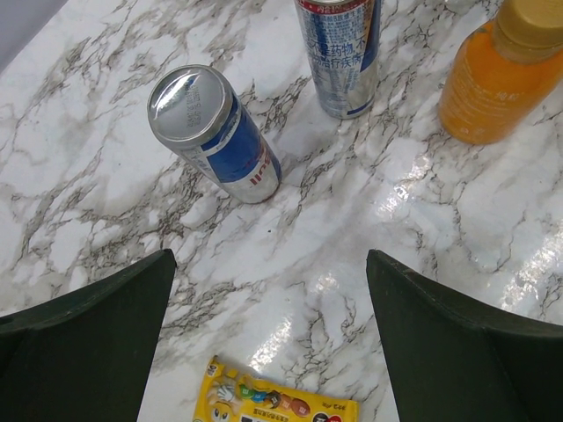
the orange-gold cap @ column 530, row 22 z distance from camera (mm): 174
remaining stroke from the gripper tips to the bottle @ column 507, row 68 (mm): 115
the silver lid @ column 190, row 101 lateral side vs the fingertips: left
end effector advance needed to reach the silver lid @ column 190, row 101 (mm): 87
the bottle @ column 507, row 68 sideways distance from gripper (mm; count right as positive): +139
